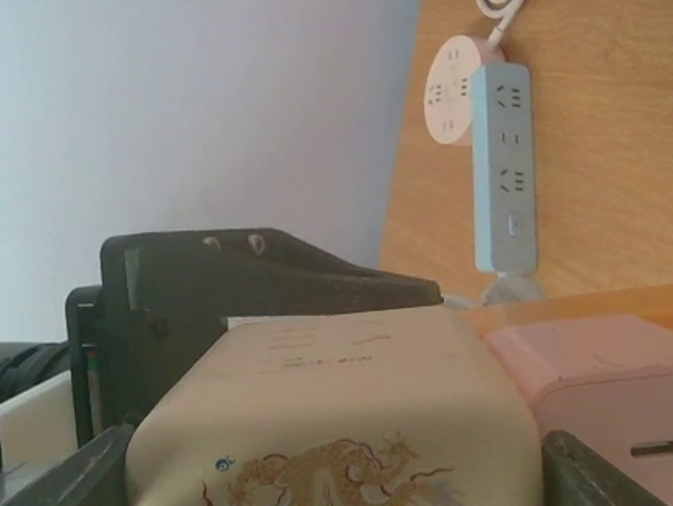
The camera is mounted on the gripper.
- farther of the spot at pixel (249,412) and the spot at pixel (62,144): the spot at pixel (62,144)
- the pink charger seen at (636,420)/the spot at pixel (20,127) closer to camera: the pink charger seen at (636,420)
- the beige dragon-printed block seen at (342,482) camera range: 3.0 inches
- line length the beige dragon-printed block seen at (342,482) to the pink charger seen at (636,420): 1.9 inches
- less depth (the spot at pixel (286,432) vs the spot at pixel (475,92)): the spot at pixel (286,432)
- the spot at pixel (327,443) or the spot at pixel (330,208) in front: the spot at pixel (327,443)
